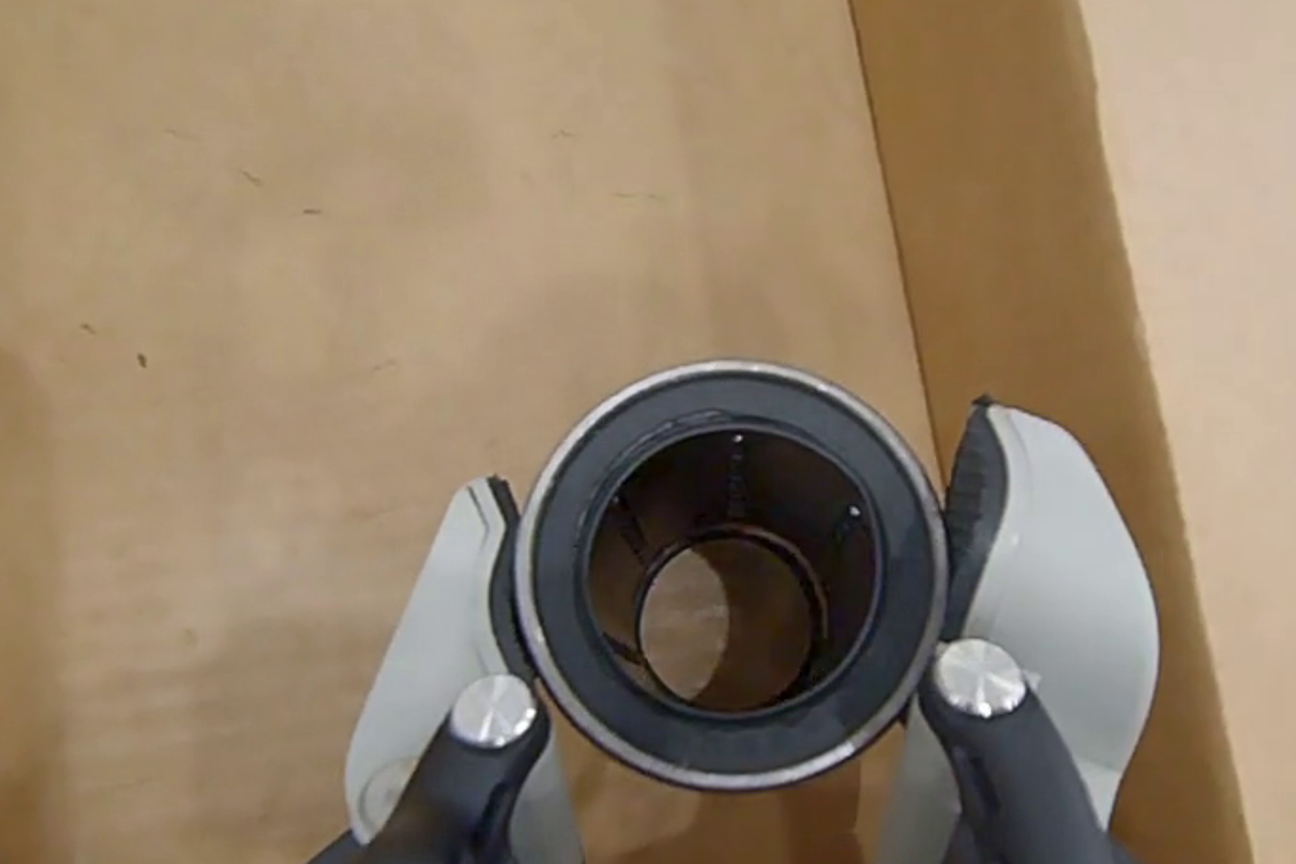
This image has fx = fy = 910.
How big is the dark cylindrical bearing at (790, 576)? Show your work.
Physical size ≈ 5.0 cm
Edge pixels: (516, 576), (946, 576)
Size in pixels = 946 - 516 = 430 px
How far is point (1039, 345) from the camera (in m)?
0.16
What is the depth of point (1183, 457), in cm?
13.1
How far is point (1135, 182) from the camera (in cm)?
13.8
